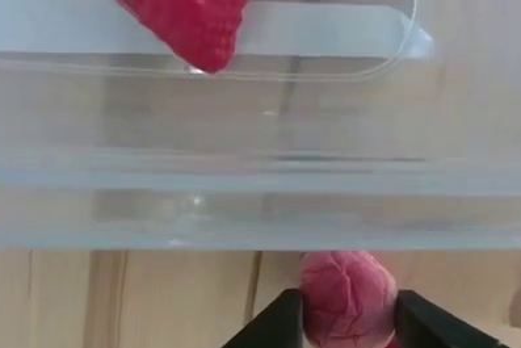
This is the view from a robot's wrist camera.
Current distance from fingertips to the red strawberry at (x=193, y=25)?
0.074 m
